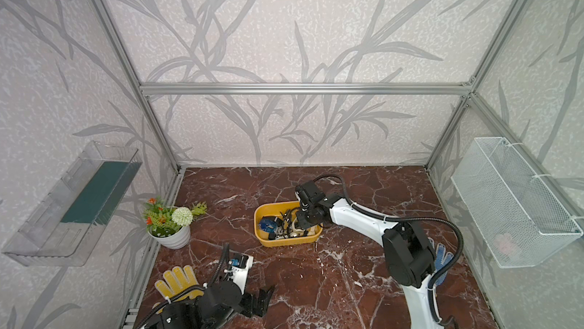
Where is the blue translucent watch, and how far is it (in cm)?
(269, 224), 97.4 cm
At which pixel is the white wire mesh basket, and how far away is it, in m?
(511, 222), 0.799 m
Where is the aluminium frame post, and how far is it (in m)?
(99, 2), 0.747 m
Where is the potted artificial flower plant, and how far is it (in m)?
(170, 228), 0.901 m
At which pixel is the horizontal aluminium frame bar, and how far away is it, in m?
(146, 89), 0.947 m
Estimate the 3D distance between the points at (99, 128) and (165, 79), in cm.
28.9
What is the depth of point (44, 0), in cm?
62.1
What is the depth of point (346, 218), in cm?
66.2
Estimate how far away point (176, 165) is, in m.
1.24
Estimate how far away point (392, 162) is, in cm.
126.7
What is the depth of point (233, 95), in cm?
100.9
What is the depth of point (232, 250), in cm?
96.7
